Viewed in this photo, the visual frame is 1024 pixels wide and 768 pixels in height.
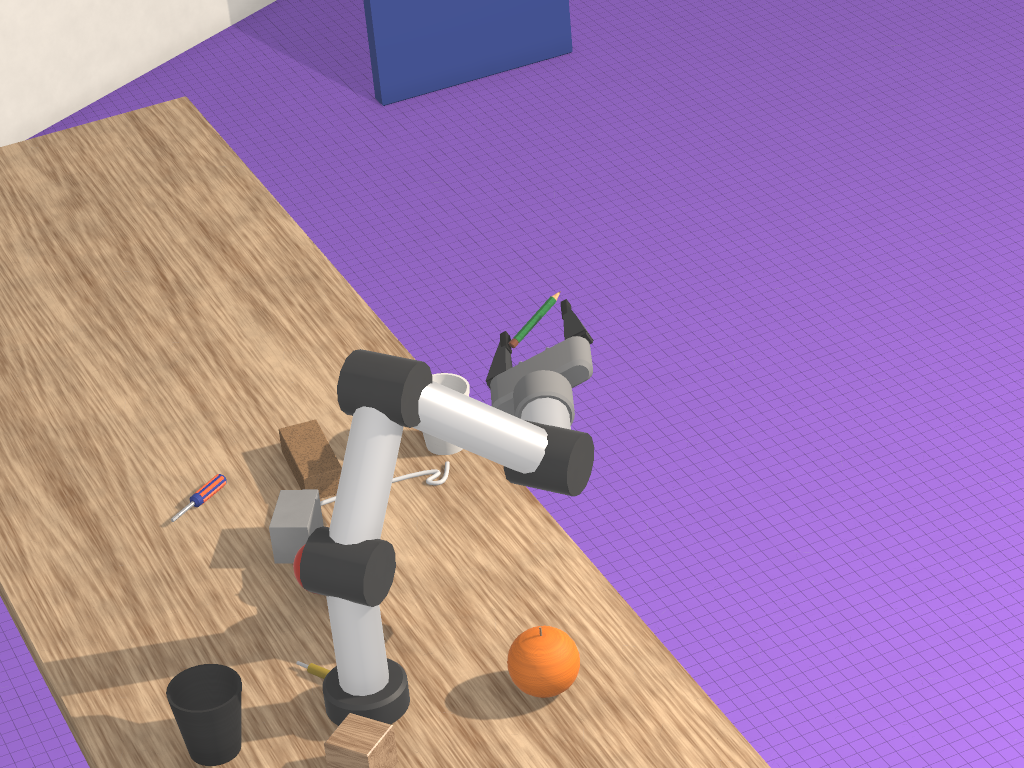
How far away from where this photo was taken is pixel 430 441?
308.4cm

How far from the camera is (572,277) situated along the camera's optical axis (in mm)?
5039

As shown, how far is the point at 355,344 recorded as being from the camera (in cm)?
331.4

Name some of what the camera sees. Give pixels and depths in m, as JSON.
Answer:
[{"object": "screwdriver", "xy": [204, 494], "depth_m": 3.041}, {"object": "box", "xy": [311, 458], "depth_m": 3.047}]

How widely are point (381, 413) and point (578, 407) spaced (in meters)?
2.08

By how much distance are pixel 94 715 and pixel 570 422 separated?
583mm

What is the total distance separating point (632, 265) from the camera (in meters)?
5.06

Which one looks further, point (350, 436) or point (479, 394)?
point (479, 394)

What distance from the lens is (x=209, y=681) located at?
105.28 inches

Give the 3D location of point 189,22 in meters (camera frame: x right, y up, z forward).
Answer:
(-0.735, 0.824, 6.014)

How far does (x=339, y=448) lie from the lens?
10.238ft

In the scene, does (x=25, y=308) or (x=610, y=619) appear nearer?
(x=610, y=619)

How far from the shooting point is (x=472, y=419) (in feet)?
8.68

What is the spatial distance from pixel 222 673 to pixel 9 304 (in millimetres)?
968

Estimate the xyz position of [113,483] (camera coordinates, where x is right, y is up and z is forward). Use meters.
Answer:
(-0.468, -0.117, 3.098)

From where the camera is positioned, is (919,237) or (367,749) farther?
(919,237)

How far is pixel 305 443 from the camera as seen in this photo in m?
3.07

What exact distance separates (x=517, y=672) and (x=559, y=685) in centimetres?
4.5
